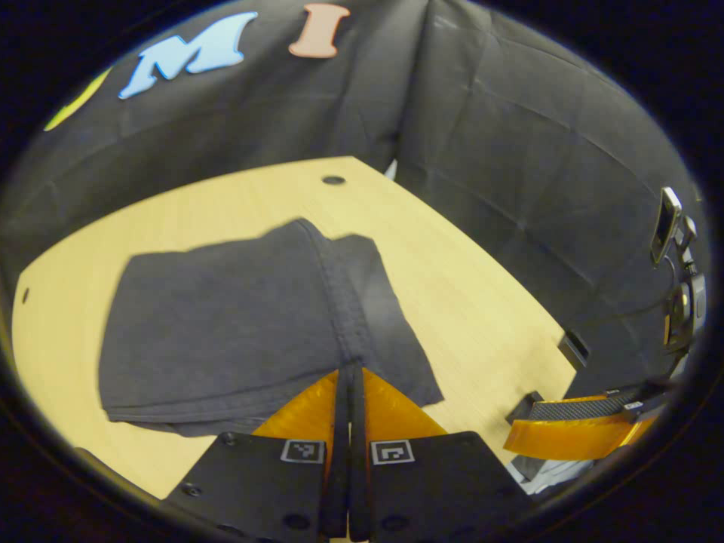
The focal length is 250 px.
Prompt: How far is the surface at [179, 127] located from the light wooden table at [467, 302]? Give it in m.
Response: 0.761

Prompt: Please report the distance between the lens and the surface at [317, 338]. Give it in m.
Response: 0.208

Prompt: Find the difference in distance from the camera, the surface at [179, 127] versus the surface at [219, 288]. Give it in m.
Response: 0.115

